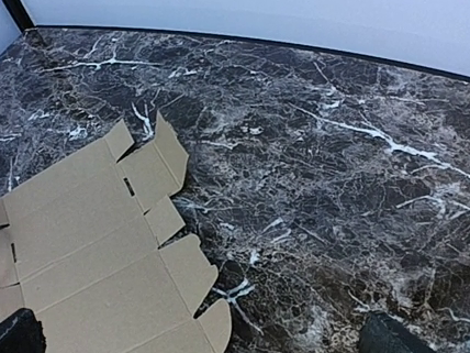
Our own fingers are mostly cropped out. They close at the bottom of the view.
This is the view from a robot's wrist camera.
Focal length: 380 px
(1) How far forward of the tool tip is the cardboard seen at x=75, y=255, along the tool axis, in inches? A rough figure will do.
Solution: Around 10 inches
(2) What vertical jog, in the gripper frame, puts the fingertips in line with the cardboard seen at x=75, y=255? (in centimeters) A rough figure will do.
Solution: 20 centimeters down
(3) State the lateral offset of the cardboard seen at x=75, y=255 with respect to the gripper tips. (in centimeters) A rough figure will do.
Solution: 15 centimeters to the left
